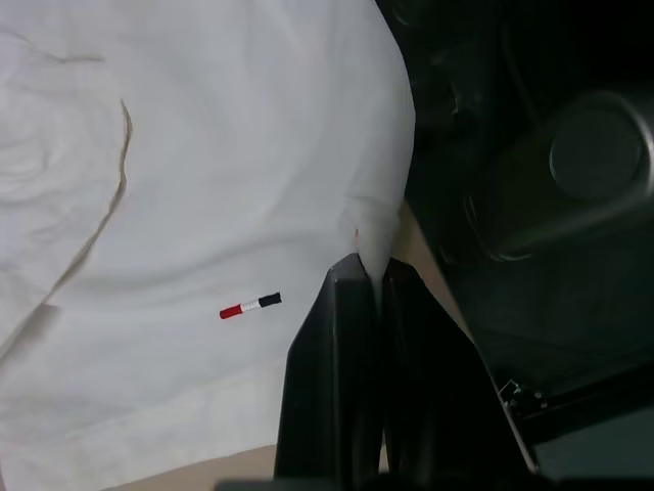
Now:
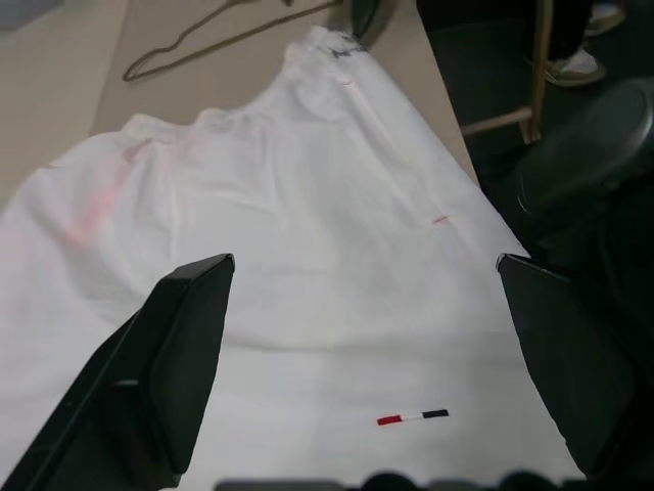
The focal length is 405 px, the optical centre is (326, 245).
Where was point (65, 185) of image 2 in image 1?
out of view
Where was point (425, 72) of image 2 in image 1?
out of view
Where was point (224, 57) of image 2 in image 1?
out of view
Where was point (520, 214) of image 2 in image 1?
[422, 35]
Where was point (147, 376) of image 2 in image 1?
on the gripper
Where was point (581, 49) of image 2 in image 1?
out of view
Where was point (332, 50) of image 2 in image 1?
out of view
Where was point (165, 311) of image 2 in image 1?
on the gripper
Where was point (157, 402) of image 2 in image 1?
on the gripper
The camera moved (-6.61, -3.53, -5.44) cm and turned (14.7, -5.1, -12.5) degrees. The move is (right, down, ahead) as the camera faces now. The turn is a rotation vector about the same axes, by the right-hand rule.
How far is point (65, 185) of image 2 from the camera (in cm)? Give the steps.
Same point in image 1: out of view, so can't triangulate
Depth by eye ≈ 36.1 cm
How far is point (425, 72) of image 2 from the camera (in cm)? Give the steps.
Same point in image 1: out of view, so can't triangulate
Depth by eye ≈ 31.3 cm
